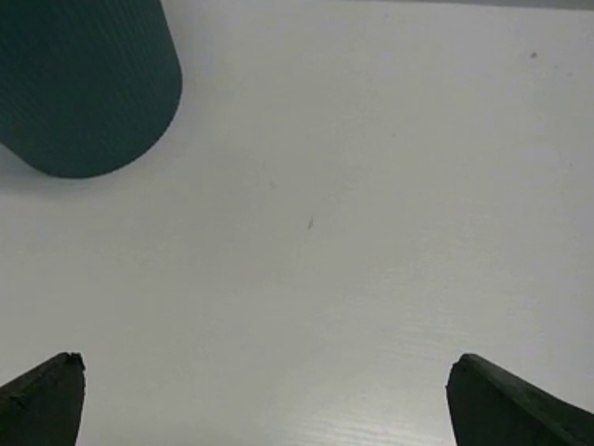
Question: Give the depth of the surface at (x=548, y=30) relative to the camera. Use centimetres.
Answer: 53.0 cm

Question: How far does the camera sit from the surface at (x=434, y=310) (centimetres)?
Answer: 44.7 cm

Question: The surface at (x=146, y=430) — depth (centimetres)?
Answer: 43.2 cm

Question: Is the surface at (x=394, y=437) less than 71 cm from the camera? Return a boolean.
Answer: true

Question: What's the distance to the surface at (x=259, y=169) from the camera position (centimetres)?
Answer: 50.6 cm

